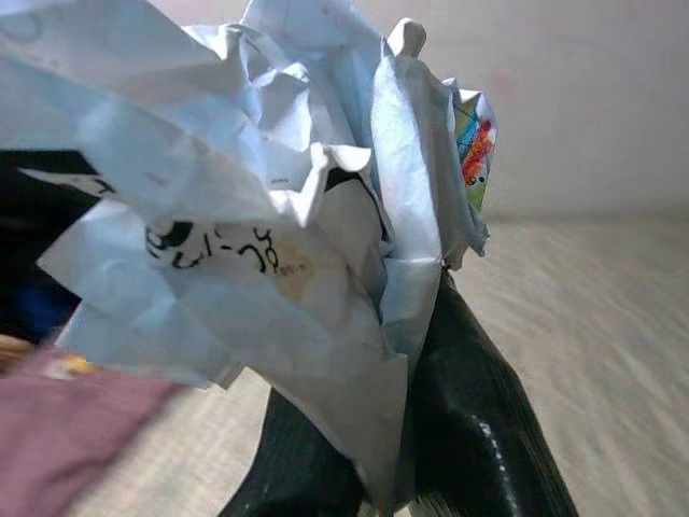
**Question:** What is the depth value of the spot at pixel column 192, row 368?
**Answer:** 67 millimeters

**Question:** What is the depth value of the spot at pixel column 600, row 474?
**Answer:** 496 millimeters

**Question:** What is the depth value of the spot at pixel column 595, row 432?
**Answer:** 547 millimeters

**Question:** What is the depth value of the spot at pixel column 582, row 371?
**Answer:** 649 millimeters

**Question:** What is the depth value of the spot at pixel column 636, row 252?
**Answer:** 953 millimeters

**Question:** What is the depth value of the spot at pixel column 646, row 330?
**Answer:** 717 millimeters

